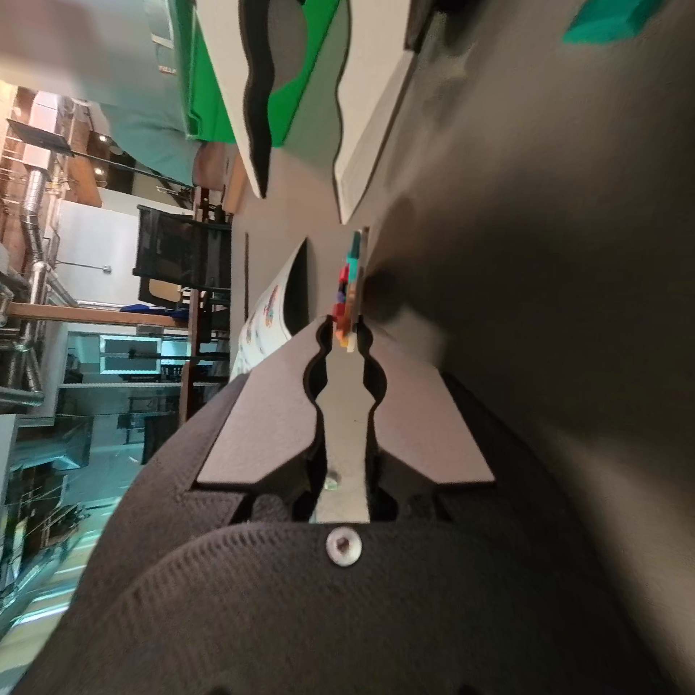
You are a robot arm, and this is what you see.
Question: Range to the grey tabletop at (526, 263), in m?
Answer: 0.096 m

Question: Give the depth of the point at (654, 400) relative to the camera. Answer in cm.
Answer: 6.9 cm

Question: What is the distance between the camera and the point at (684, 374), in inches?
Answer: 2.6 in

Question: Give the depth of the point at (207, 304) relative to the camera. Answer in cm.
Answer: 207.1 cm

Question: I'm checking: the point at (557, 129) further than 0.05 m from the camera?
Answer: yes

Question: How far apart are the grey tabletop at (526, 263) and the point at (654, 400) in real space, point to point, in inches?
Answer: 2.0 in

